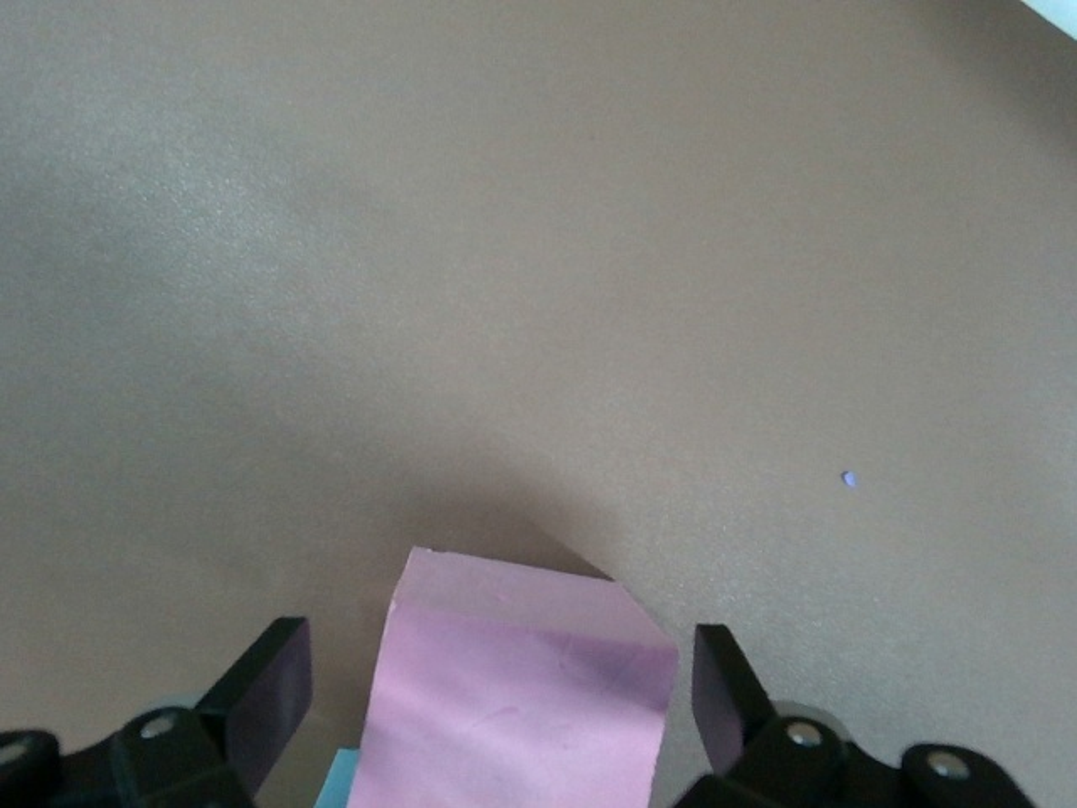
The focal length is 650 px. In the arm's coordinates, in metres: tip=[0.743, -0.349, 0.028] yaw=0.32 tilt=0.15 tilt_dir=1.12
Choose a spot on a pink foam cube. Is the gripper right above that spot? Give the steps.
Pink foam cube: pixel (512, 691)
Spot straight below the gripper: (502, 658)
Error right in the image ≈ 0.001 m
Error up in the image ≈ 0.004 m
Image right, in the arm's axes = (cos(yaw), sin(yaw)) = (cos(0.32), sin(0.32)) = (0.949, 0.315)
Image up, in the arm's axes = (-sin(yaw), cos(yaw)) = (-0.315, 0.949)
Move = error right × image right + error up × image up = 0.001 × (0.949, 0.315) + 0.004 × (-0.315, 0.949) = (0.000, 0.004) m
New position = tip + move = (0.743, -0.349) + (0.000, 0.004) = (0.743, -0.345) m
Length of the move = √(0.000² + 0.004²) = 0.004 m
Lined up (within 0.02 m)? 0.004 < 0.02, so yes
